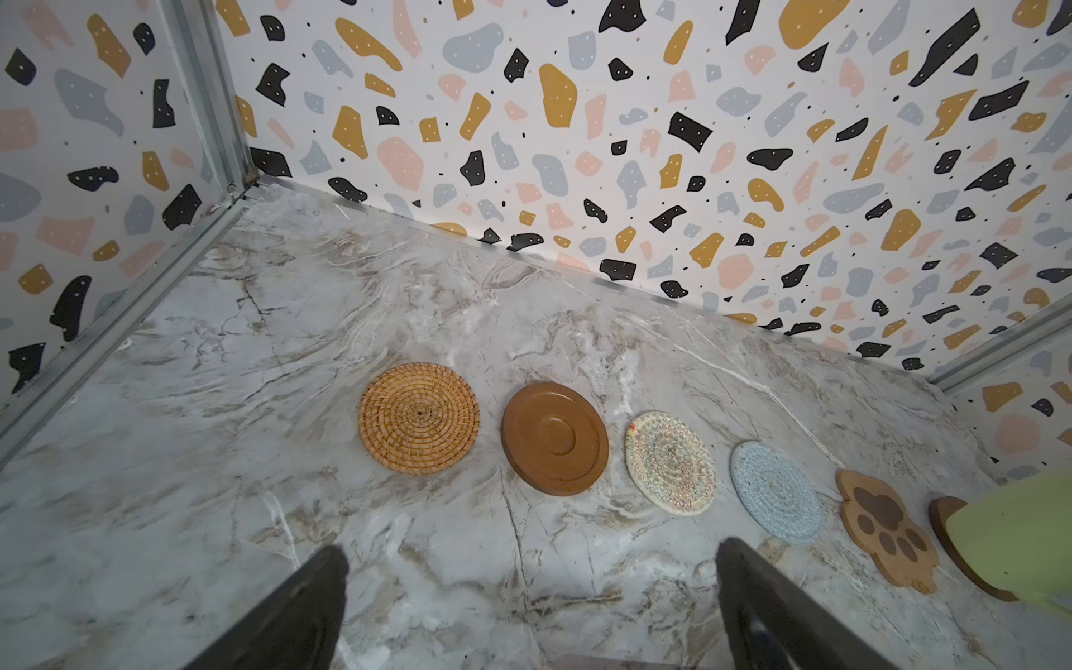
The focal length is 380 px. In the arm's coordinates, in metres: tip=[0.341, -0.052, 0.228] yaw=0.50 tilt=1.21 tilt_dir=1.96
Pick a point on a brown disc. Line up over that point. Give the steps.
Brown disc: pixel (556, 445)
Spot straight below the gripper: (429, 660)
Offset right in the picture: about 0.094 m
Offset up in the picture: about 0.156 m
Picture right, in the arm's axes = (cos(yaw), sin(yaw)) = (cos(0.50), sin(0.50)) = (0.878, 0.479)
Picture up, in the arm's axes = (-sin(yaw), cos(yaw)) = (-0.479, 0.878)
Move = offset right * picture right + offset up * picture up = 0.094 * (0.878, 0.479) + 0.156 * (-0.479, 0.878) = (0.008, 0.182) m
Goal = tip + move = (0.341, -0.052) + (0.008, 0.182) = (0.349, 0.130) m
Length of the move = sqrt(0.008^2 + 0.182^2) = 0.182 m
Lined up to begin with (within 0.02 m)? 0.182 >= 0.02, so no
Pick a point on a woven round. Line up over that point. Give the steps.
Woven round: pixel (419, 415)
Spot straight below the gripper: (429, 660)
Offset right in the picture: about -0.038 m
Offset up in the picture: about 0.166 m
Picture right, in the arm's axes = (cos(yaw), sin(yaw)) = (cos(0.50), sin(0.50)) = (0.878, 0.479)
Picture up, in the arm's axes = (-sin(yaw), cos(yaw)) = (-0.479, 0.878)
Move = offset right * picture right + offset up * picture up = -0.038 * (0.878, 0.479) + 0.166 * (-0.479, 0.878) = (-0.113, 0.128) m
Goal = tip + move = (0.341, -0.052) + (-0.113, 0.128) = (0.228, 0.076) m
Length of the move = sqrt((-0.113)^2 + 0.128^2) = 0.171 m
Lined up to begin with (within 0.02 m)? 0.171 >= 0.02, so no
